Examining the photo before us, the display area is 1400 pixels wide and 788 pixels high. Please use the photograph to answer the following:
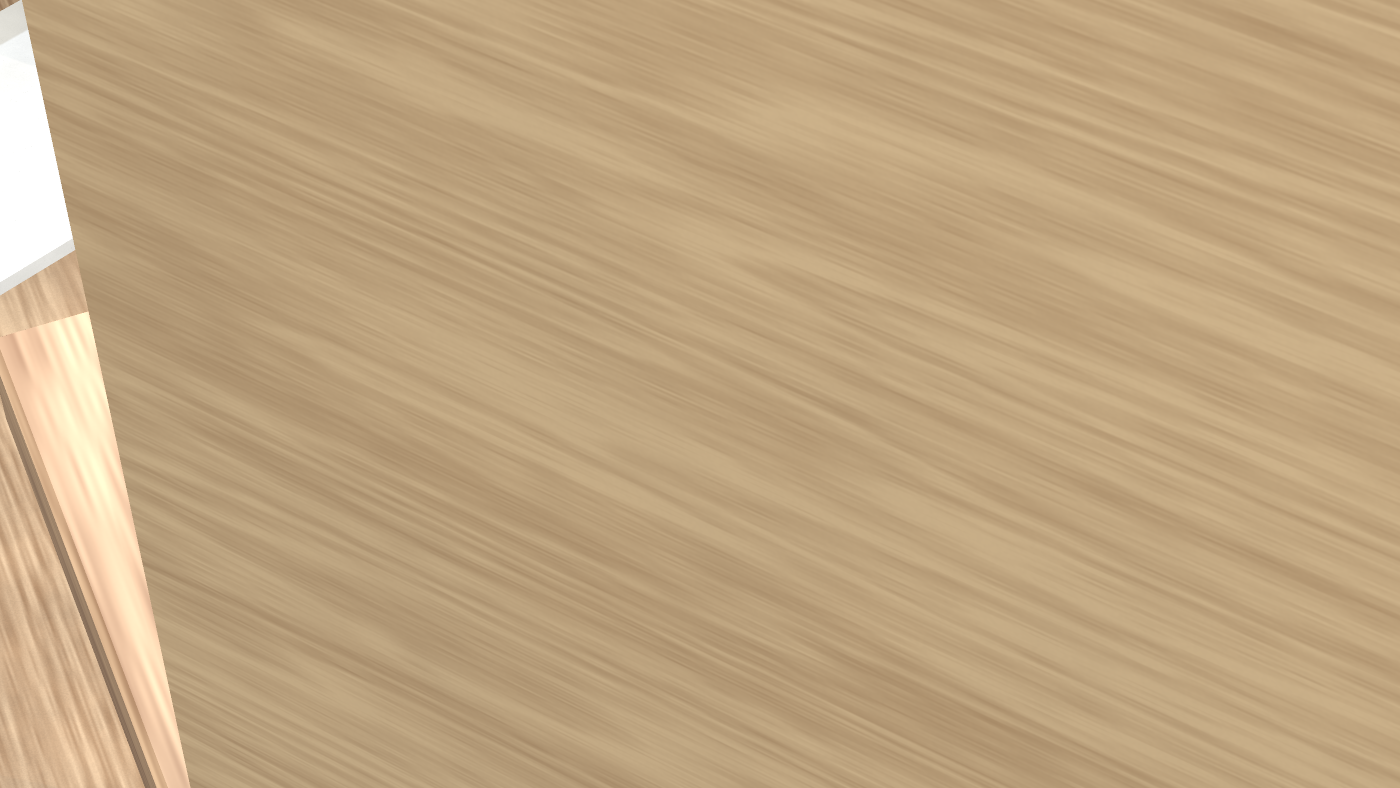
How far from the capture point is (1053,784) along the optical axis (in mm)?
521

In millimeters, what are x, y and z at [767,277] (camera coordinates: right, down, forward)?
(9, -16, 485)

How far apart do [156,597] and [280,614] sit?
0.03m

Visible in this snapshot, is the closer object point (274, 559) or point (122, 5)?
point (122, 5)

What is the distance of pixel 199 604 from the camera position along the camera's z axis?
2.087 ft

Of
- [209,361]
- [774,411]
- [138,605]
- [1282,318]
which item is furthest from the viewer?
[138,605]

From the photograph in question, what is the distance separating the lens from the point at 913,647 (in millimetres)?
519

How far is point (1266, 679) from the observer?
0.48 m

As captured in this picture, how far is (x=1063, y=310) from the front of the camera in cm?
45.5

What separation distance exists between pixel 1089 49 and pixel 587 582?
16.7 cm

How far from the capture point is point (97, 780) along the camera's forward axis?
61.14 inches

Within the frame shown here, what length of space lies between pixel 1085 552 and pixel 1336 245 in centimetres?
7.8

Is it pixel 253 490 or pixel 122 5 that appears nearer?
pixel 122 5

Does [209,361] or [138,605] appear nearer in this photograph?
[209,361]

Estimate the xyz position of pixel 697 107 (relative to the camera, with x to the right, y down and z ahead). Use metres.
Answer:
(0.000, -0.039, 0.471)

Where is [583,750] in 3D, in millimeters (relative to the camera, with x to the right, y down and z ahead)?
(-20, 60, 591)

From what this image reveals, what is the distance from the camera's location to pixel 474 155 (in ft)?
1.66

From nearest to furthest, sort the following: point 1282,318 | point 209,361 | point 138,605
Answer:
point 1282,318 < point 209,361 < point 138,605

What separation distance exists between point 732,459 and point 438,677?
108mm

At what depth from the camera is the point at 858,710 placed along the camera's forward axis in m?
0.54

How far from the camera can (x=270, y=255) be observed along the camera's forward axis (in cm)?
55.2

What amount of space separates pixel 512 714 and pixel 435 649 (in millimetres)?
17

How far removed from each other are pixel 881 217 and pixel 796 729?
0.380 ft
